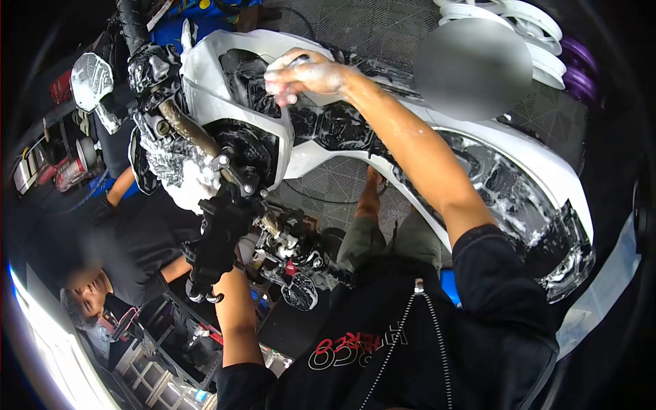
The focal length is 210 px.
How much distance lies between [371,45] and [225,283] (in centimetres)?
128.1

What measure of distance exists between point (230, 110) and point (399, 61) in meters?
1.060

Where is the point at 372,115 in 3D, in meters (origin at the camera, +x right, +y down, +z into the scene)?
(0.064, -0.132, 0.286)

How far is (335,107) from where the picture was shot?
56.2 cm

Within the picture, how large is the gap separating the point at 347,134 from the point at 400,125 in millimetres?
370

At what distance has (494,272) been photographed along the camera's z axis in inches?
6.53

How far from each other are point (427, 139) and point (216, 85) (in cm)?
33.9

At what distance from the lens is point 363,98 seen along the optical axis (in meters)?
0.272

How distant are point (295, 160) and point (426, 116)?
437 millimetres

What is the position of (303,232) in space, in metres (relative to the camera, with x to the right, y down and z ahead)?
(-0.046, 0.049, 0.380)

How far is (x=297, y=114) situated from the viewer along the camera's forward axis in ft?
1.843

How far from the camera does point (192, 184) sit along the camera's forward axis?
27.0 cm

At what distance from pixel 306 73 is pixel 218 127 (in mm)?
225

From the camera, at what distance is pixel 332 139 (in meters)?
0.627

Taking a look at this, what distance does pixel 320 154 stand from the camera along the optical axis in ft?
2.201

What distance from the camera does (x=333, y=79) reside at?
250 mm

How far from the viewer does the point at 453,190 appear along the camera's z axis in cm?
26.1

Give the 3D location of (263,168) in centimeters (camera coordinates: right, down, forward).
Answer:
(-11.1, -6.2, 34.1)
